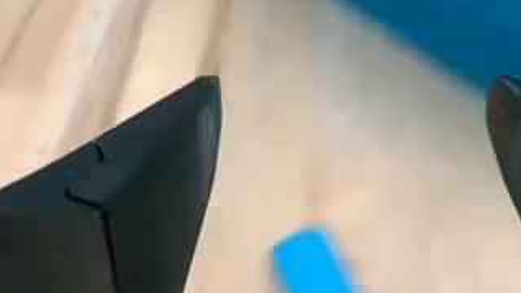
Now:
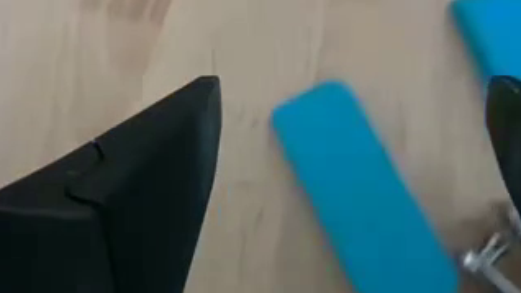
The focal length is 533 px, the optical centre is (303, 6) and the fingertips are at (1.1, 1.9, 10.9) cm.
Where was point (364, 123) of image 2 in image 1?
out of view
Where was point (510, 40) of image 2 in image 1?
[306, 274]
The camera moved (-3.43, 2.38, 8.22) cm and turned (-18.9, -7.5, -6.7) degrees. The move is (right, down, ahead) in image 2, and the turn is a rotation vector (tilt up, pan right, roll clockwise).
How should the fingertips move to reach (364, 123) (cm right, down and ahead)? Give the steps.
Match in image 1: out of view, so can't triangulate
Depth ≈ 13.9 cm
Right of the camera = (x - centre x) · depth / focal length = (364 - 303) · 13.9 / 533 = 1.6 cm
Down from the camera = (y - centre y) · depth / focal length = (123 - 6) · 13.9 / 533 = 3.1 cm
Offset = (right, down, depth) - fingertips = (1.6, 3.1, 13.9) - (1.1, 1.9, 10.9) = (0.5, 1.2, 3.0) cm
Would the fingertips close on that exact spot? no
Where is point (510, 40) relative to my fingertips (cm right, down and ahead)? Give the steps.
Match in image 1: (306, 274)
Lens distortion: small
Without the rotation = (306, 274) rotated by (18.9, 7.5, 6.7) degrees = (354, 83)
Parallax in x = 354 - 510 = -156 px
Pixels from centre = 354 - 303 = 51 px
Depth = (focal length · move right - pixels from centre · move ahead) / parallax = (533 · (-3.43) - 51 · 8.22) / (-156) = (-1828.19 - 419.22) / (-156) = -2247.41 / (-156) = 14.4 cm
Right of the camera = (x - centre x) · depth / focal length = (510 - 303) · 14.4 / 533 = 5.6 cm
Down from the camera = (y - centre y) · depth / focal length = (40 - 6) · 14.4 / 533 = 0.9 cm
Offset = (right, down, depth) - fingertips = (5.6, 0.9, 14.4) - (1.1, 1.9, 10.9) = (4.5, -1.0, 3.5) cm
Would the fingertips close on that exact spot? no
